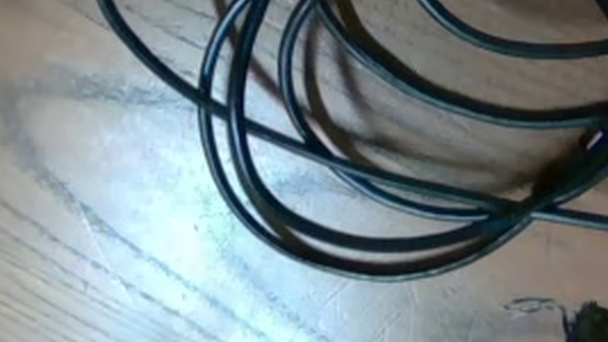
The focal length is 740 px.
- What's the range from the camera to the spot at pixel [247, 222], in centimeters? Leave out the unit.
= 27.1
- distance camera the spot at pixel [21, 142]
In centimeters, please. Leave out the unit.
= 28.3
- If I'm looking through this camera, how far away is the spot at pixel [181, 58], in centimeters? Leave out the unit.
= 26.1
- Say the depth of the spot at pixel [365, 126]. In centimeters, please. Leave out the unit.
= 25.8
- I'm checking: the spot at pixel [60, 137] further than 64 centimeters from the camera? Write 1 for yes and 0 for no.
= 0
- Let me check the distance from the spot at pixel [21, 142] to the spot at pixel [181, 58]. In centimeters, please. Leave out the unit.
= 7.8
